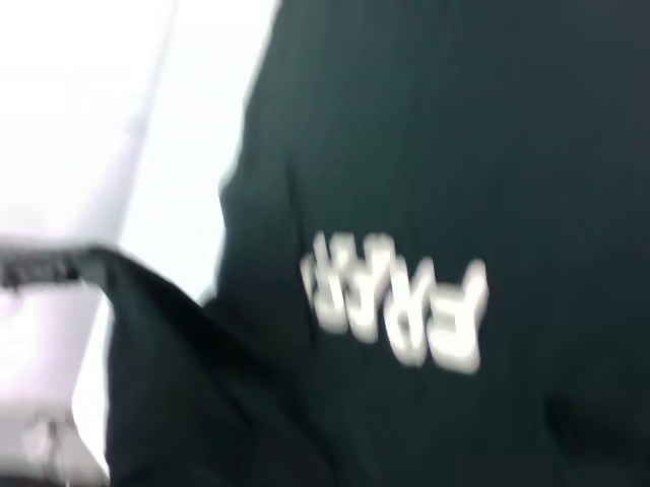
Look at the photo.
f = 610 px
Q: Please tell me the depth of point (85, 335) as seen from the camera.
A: It's roughly 0.910 metres from the lens.
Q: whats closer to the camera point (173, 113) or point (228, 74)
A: point (228, 74)
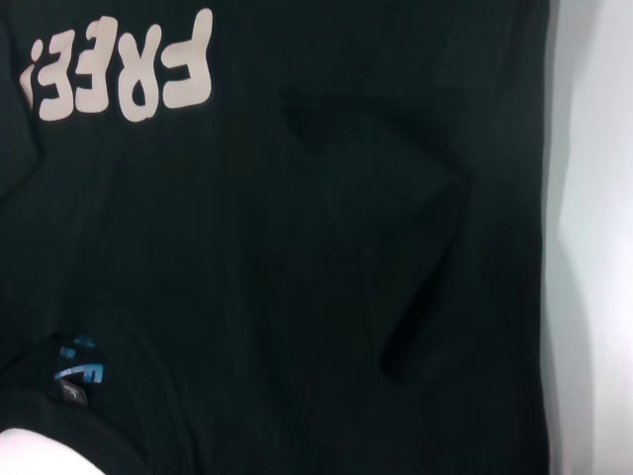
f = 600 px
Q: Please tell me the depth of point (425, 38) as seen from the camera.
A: It's roughly 0.227 metres from the lens.
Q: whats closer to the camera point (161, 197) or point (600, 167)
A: point (600, 167)
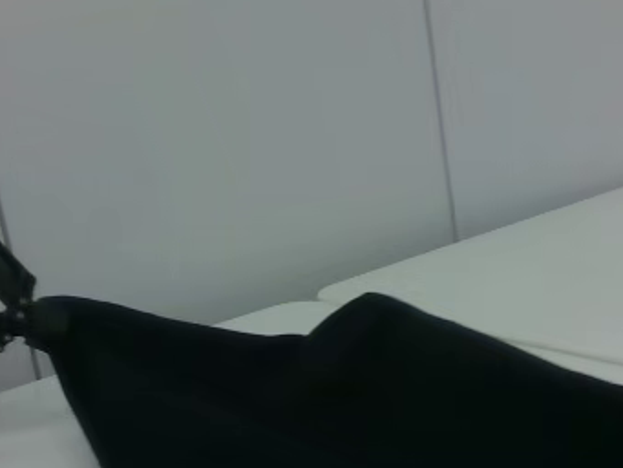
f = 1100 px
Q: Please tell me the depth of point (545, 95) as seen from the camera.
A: It's roughly 1.023 metres from the lens.
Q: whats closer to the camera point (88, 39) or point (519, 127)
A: point (88, 39)
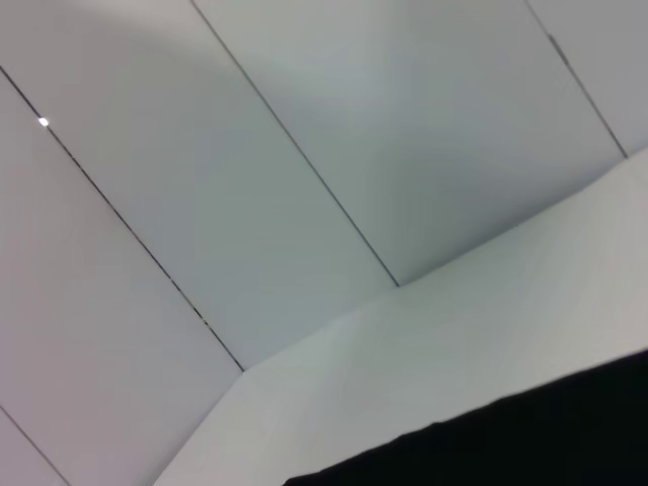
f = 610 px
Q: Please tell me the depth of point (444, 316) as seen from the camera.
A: It's roughly 0.796 metres from the lens.
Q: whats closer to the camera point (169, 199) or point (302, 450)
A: point (302, 450)
